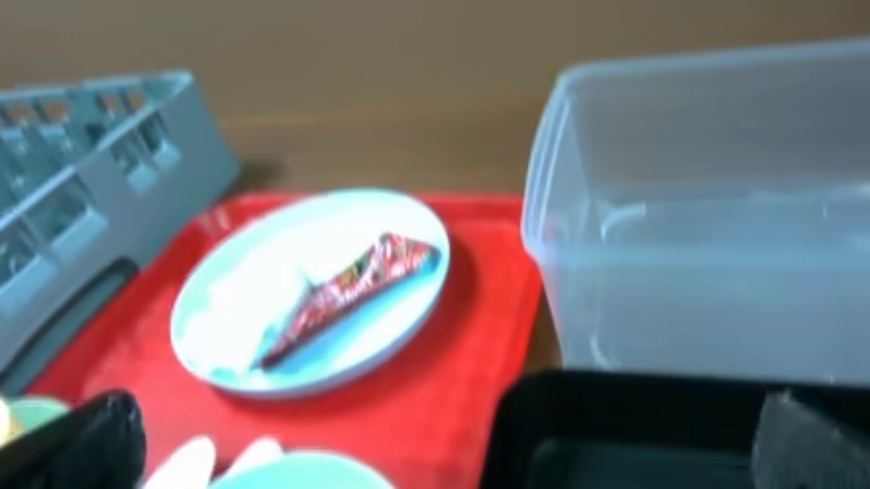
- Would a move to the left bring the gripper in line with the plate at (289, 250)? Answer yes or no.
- Yes
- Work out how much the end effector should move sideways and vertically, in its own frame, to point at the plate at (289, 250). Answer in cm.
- 12.0 centimetres left / 16.6 centimetres down
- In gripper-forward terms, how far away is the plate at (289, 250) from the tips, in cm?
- Approx. 33.9 centimetres
